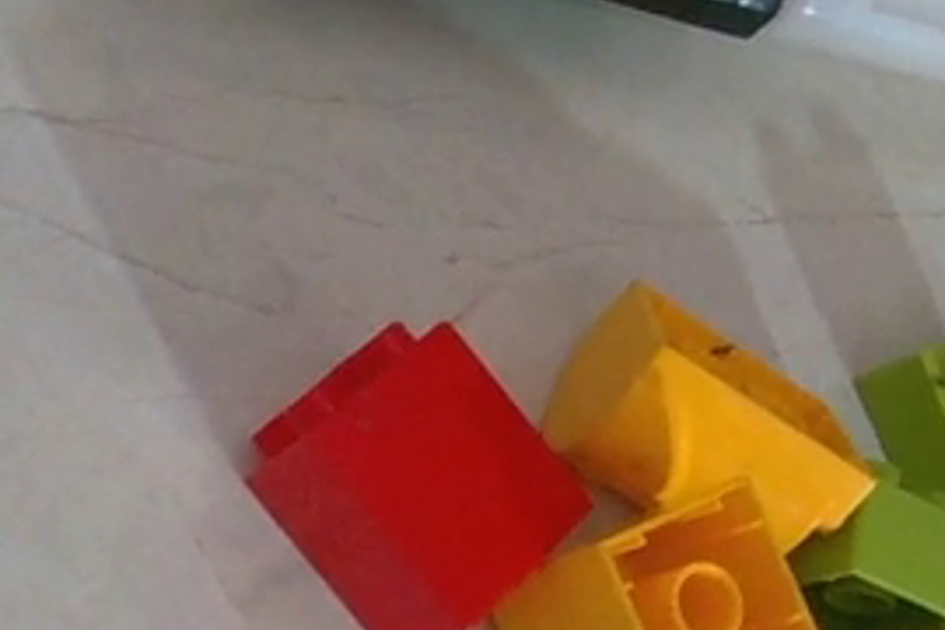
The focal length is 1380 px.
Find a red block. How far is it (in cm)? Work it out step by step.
Pixel: (411, 481)
Edges: (325, 376), (503, 592)
Size in pixels = √((503 − 325)² + (592 − 376)²) = 280 px
Physical size ≈ 4.3 cm
Depth = focal length × physical size ÷ size in pixels = 1380 × 4.3 ÷ 280 = 21.2 cm
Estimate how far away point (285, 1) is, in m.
0.25
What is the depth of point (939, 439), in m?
0.27
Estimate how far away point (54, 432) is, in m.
0.22
